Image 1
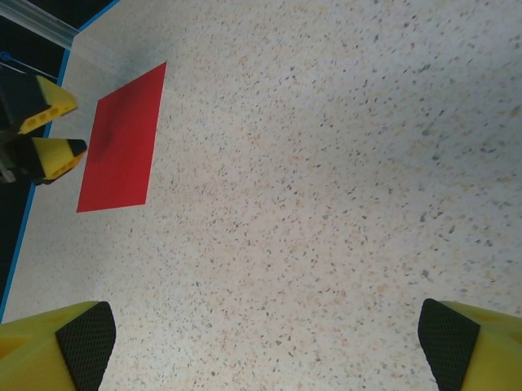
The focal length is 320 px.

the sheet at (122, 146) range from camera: 43.8 centimeters
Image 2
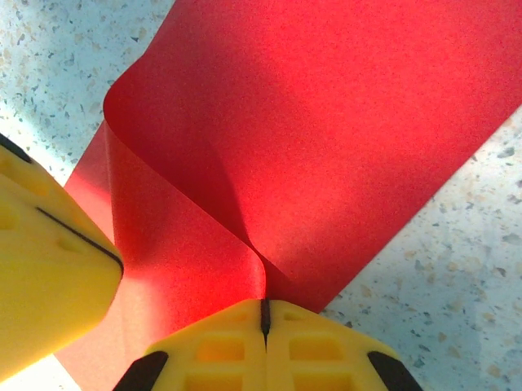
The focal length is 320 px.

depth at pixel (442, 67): 7.9 centimeters
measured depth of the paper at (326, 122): 8.8 centimeters
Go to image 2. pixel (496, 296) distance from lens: 7.7 centimeters
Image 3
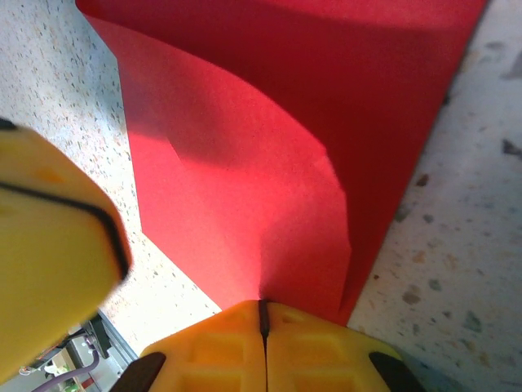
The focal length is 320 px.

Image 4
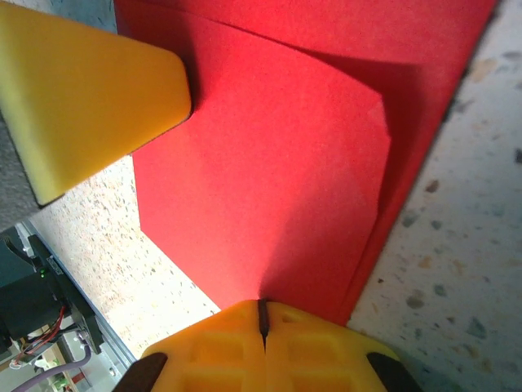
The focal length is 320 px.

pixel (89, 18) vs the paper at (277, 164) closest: the paper at (277, 164)
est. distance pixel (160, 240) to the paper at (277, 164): 8.1 centimeters
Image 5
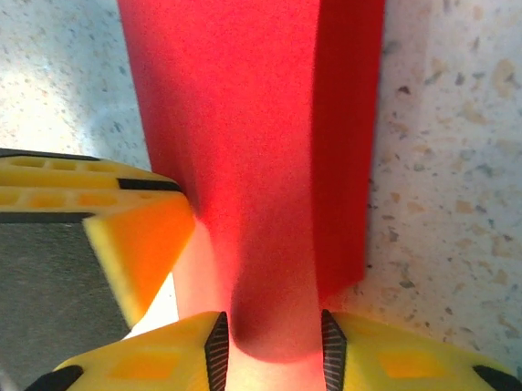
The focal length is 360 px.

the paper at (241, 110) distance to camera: 9.1 centimeters
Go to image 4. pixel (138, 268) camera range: 16.8 centimeters
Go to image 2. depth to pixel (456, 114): 7.8 centimeters
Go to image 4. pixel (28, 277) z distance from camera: 37.3 centimeters
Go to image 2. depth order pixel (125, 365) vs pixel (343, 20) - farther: pixel (125, 365)
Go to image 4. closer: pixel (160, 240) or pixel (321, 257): pixel (321, 257)
